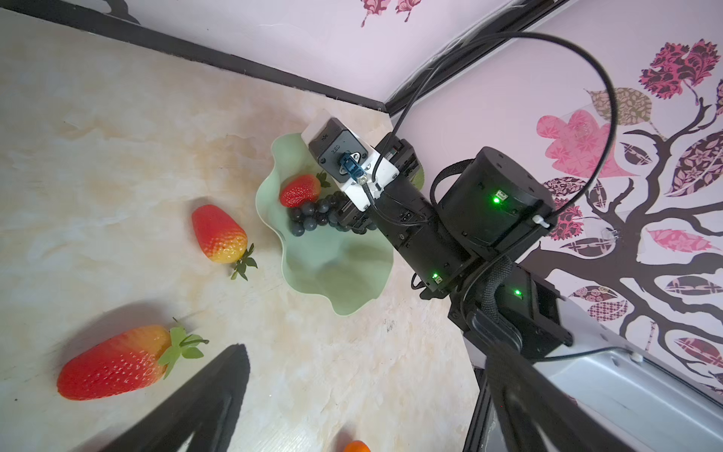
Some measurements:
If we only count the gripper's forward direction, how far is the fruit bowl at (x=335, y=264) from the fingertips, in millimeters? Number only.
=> 243
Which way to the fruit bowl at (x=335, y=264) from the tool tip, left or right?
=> left
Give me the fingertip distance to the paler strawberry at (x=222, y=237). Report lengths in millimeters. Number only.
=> 203
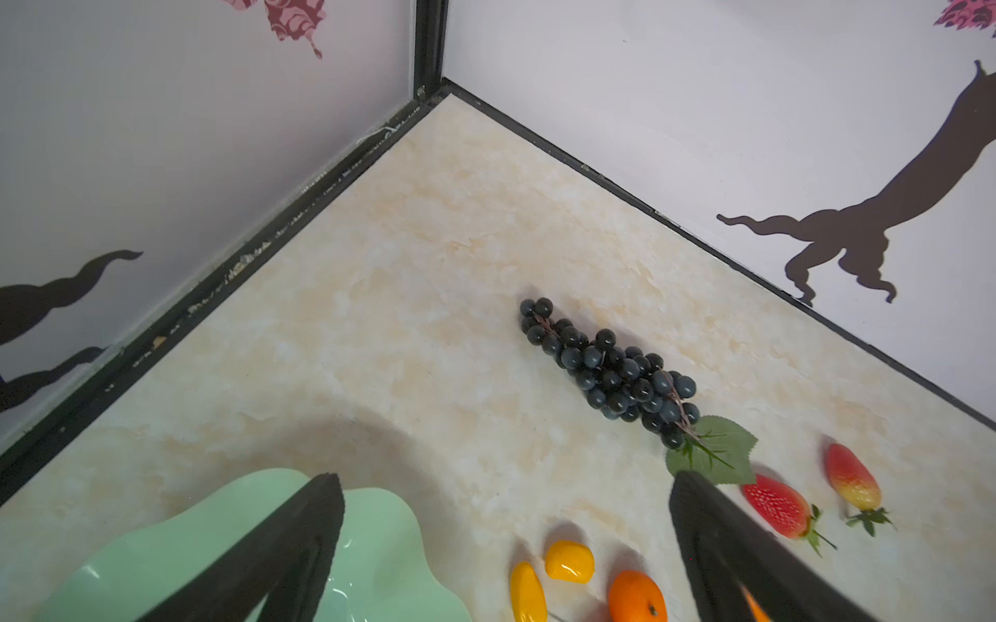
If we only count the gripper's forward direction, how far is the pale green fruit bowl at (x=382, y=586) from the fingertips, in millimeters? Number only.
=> 64
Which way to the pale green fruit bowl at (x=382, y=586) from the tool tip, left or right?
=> left
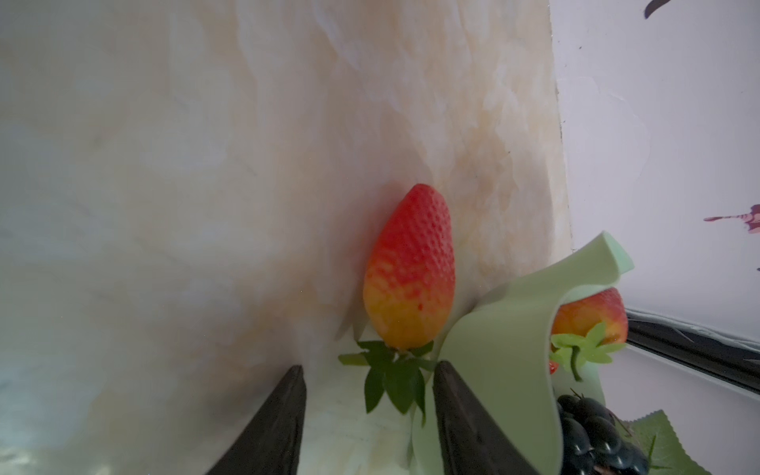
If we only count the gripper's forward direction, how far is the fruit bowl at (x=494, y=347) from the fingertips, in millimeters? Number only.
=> 16
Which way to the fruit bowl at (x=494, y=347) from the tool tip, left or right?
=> right
